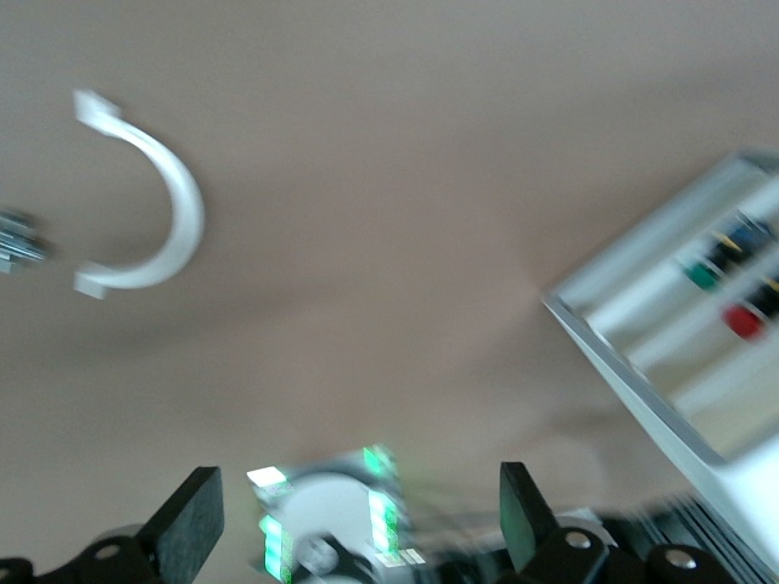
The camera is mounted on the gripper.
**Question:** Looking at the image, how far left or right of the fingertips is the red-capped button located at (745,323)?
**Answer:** For the red-capped button located at (745,323): 325 mm to the right.

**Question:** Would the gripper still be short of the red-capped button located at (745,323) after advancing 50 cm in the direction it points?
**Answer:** No

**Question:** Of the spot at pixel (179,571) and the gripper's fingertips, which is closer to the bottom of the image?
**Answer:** The spot at pixel (179,571) is closer to the bottom edge than the gripper's fingertips.

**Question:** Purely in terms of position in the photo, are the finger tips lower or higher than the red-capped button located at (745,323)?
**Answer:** In the photo, the finger tips appear lower than the red-capped button located at (745,323).

